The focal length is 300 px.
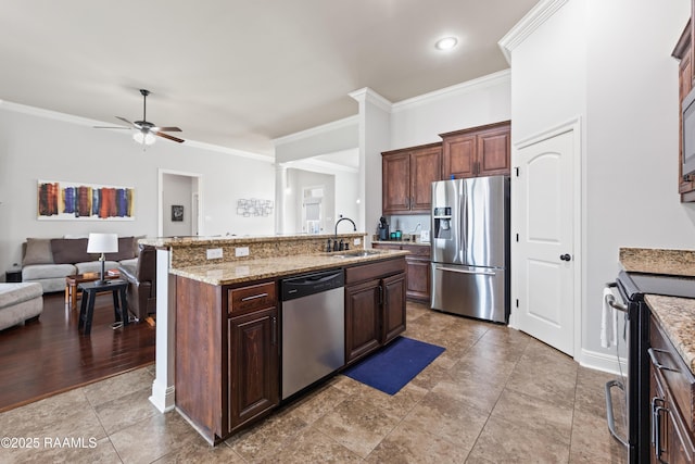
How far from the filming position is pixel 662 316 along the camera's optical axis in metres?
1.03

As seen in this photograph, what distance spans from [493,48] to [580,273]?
105 inches

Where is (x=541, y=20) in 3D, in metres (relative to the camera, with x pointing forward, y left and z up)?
(2.91, -1.89, 2.07)

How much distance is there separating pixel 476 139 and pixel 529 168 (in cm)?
97

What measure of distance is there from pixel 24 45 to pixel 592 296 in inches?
246

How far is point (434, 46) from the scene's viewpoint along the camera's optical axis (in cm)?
341

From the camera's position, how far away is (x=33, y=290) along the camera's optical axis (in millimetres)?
3533

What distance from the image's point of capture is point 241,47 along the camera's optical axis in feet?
11.3

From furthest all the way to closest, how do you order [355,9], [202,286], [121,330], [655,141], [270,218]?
1. [270,218]
2. [121,330]
3. [355,9]
4. [655,141]
5. [202,286]

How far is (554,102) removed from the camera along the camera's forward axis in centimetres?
278

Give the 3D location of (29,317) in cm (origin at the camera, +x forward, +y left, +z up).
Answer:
(354, 377, -102)

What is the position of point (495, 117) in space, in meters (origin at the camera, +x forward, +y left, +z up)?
(4.11, -2.04, 1.57)

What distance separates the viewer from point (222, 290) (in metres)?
1.55

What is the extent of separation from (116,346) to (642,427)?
395 centimetres

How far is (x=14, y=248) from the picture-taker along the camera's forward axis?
5.02 m

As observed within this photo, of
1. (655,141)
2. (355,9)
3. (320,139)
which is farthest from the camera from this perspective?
(320,139)

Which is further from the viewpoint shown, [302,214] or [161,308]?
[302,214]

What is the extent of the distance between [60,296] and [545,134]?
7.15 m

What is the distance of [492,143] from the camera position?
12.3 feet

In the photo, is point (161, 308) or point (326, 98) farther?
point (326, 98)

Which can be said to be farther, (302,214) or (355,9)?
(302,214)

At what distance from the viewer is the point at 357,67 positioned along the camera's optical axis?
3.86m

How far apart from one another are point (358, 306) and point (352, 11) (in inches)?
108
